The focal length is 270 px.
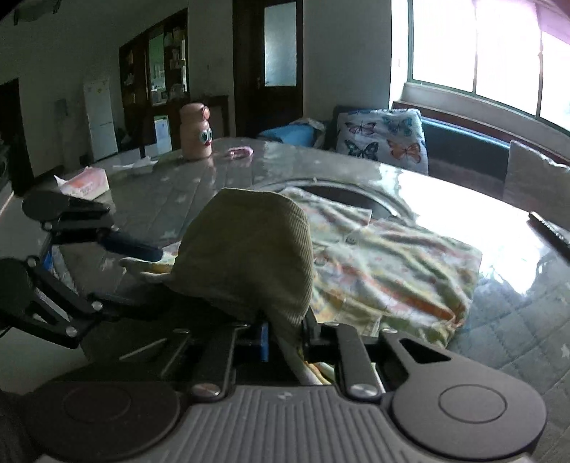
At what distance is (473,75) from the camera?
1741 millimetres

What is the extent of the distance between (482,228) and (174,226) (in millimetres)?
508

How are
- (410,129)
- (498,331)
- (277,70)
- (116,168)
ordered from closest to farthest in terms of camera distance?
(498,331) < (116,168) < (410,129) < (277,70)

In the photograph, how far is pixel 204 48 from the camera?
2.488m

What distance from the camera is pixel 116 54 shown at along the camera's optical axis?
330.2 cm

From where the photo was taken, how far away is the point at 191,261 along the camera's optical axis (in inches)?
6.40

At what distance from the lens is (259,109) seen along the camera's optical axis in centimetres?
269.9

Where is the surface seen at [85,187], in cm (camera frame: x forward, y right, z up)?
(45.5, -42.8, 10.2)

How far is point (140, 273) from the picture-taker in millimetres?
220

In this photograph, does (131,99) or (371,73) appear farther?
(131,99)

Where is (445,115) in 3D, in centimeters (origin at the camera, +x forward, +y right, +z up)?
(179.1, 132.9, 98.9)

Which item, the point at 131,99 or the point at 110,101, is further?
the point at 131,99

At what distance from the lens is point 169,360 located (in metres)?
0.066

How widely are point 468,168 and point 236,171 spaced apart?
5.428 feet

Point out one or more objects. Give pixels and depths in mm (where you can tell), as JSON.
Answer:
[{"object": "round metal ring", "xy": [389, 207]}, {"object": "floral garment", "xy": [386, 272], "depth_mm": 274}, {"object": "tissue pack", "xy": [86, 181], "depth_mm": 455}, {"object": "butterfly cushion", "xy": [384, 138], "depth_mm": 1566}, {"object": "window", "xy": [476, 48]}, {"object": "quilted table", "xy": [519, 322]}]

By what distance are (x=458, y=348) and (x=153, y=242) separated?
378 mm

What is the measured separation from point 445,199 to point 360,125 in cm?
135.3

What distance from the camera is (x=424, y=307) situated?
0.220 metres
